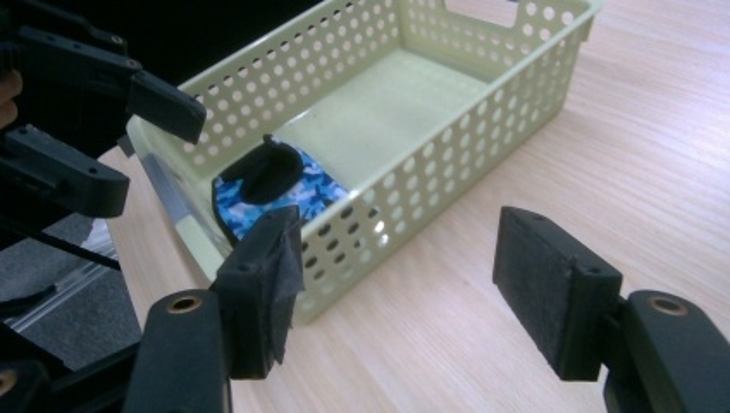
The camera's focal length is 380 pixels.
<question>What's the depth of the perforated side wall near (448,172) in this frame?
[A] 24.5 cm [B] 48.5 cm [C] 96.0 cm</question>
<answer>[A]</answer>
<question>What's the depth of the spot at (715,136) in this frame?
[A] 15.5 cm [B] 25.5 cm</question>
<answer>[B]</answer>
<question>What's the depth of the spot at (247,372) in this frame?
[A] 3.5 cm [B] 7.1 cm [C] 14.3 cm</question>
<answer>[B]</answer>
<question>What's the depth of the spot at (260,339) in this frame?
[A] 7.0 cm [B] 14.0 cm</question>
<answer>[A]</answer>
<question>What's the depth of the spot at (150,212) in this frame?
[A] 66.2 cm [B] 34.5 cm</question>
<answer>[B]</answer>
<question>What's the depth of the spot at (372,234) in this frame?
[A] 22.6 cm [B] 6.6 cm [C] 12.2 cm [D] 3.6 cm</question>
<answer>[A]</answer>
